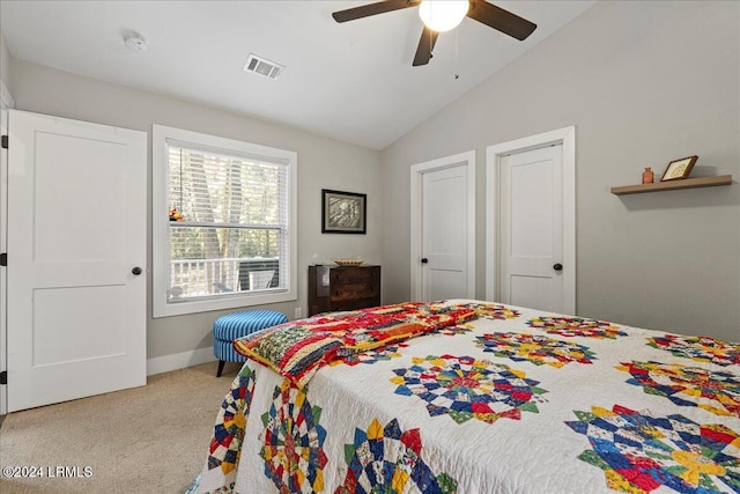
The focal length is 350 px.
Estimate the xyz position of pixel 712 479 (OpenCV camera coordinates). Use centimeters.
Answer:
(58, 39, 59)

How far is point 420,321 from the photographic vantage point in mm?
1621

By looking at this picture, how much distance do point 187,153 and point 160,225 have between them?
0.73 metres

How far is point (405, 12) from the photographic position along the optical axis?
2.57 meters

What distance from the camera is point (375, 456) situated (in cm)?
84

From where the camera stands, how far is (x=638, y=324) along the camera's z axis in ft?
8.42

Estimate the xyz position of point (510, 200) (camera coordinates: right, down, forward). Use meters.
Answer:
(1.37, -0.45, 3.40)

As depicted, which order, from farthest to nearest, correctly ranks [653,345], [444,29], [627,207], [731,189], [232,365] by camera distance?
[232,365]
[627,207]
[731,189]
[444,29]
[653,345]

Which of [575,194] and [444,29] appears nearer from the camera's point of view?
[444,29]

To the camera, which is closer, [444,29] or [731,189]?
[444,29]

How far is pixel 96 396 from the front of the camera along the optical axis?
2566mm

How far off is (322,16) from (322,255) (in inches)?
93.2

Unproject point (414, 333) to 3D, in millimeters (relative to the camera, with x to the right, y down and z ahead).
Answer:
(187, 364, 1459)

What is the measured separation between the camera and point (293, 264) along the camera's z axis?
381 centimetres

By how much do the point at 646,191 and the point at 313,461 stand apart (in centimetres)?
274

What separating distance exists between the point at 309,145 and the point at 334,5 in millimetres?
1688

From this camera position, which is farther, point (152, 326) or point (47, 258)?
point (152, 326)

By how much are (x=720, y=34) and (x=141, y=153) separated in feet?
13.6

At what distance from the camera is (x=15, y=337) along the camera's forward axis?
2348 mm

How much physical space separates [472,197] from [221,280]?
8.74 feet

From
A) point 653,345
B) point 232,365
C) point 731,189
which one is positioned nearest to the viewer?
point 653,345

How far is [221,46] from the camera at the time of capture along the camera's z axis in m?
2.60

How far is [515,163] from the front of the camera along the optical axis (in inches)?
132
